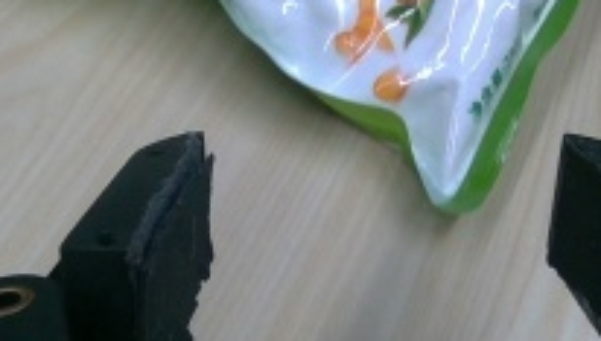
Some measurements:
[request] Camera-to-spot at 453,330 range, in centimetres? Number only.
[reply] 16.2
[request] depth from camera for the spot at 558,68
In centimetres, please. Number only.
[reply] 21.3
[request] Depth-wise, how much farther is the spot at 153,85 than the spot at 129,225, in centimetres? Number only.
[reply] 12.9
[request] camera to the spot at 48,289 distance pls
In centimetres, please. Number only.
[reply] 7.0
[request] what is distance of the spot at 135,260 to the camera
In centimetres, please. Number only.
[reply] 7.0
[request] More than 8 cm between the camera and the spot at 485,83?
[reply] yes
